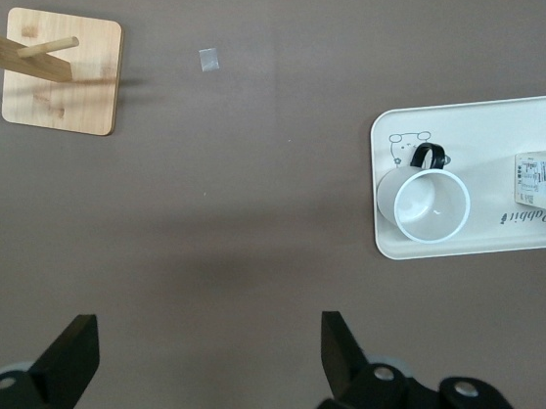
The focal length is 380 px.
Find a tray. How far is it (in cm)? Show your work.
Location: (481, 135)
Opposite edges: (455, 105), (467, 253)
Size in pixels = √((467 - 455)² + (253 - 105)²) = 148 px
True size ≈ 21.8 cm
Depth = focal length · true size / size in pixels = 380 · 21.8 / 148 = 56.0 cm
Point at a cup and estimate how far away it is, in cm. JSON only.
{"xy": [423, 201], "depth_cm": 55.1}
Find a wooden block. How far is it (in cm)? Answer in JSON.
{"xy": [79, 105], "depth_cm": 54.3}
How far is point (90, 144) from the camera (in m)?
0.56
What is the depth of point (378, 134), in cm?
54.0
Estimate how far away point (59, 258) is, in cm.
57.7
